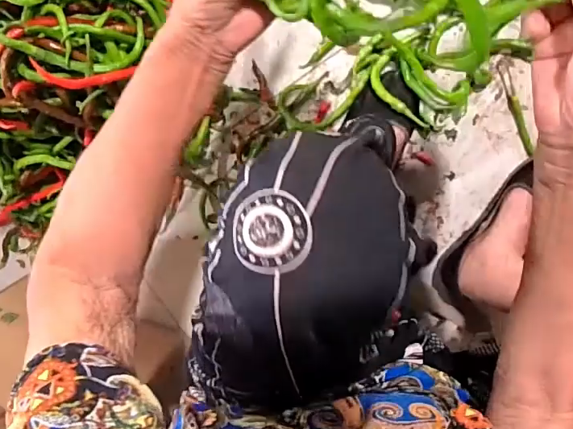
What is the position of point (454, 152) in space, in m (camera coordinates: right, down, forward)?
(0.225, -0.078, 0.631)

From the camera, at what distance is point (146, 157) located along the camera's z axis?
1.101 ft

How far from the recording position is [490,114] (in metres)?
0.61

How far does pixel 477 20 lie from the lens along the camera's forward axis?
0.24 meters

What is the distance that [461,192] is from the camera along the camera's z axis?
0.65 meters

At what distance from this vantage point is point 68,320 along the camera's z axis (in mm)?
295

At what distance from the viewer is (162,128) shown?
0.34 meters

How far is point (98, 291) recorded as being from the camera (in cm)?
32.5

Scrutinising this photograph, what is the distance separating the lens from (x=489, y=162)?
0.63m

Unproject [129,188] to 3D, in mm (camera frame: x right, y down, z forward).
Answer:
(-109, -17, 334)

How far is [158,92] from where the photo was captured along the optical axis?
0.33 m
